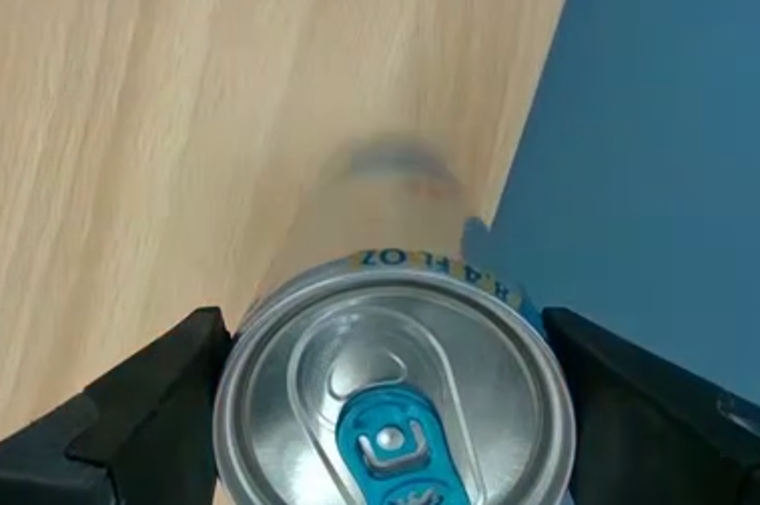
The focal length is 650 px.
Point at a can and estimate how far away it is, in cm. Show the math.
Location: (392, 417)
Opposite edges: (221, 478), (523, 301)
Size in the image = √((523 − 221)² + (478 − 301)²) = 350 px
True size ≈ 4.9 cm
Depth = focal length × true size / size in the image = 650 × 4.9 / 350 = 9.1 cm
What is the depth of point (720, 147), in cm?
24.9
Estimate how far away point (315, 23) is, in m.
0.211
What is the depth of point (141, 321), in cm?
23.2
